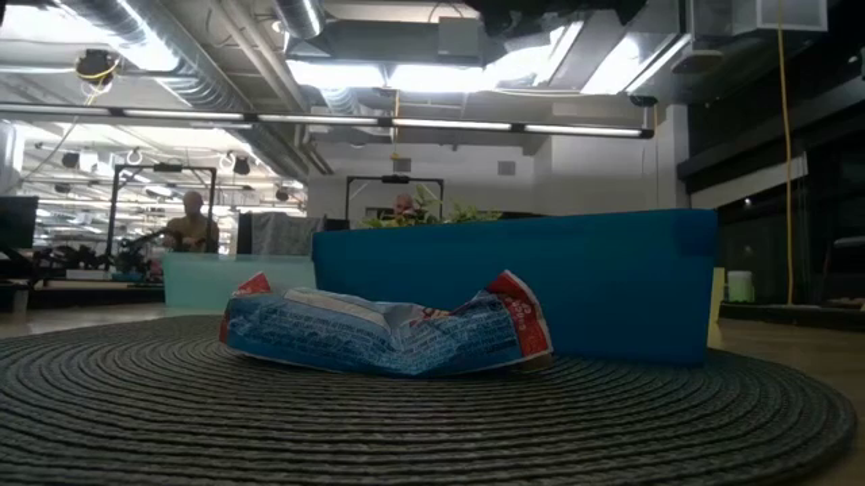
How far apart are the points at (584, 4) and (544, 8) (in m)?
0.05
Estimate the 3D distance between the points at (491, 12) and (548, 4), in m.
0.06
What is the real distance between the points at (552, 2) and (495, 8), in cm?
5.9
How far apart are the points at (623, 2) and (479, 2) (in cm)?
17.0
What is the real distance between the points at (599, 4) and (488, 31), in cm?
12.6
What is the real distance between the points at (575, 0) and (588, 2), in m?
0.01
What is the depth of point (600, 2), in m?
0.48
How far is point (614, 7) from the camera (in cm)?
50.2
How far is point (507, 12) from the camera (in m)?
0.48
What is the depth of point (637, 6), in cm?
48.1
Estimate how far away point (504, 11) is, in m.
0.47
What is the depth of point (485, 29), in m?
0.54
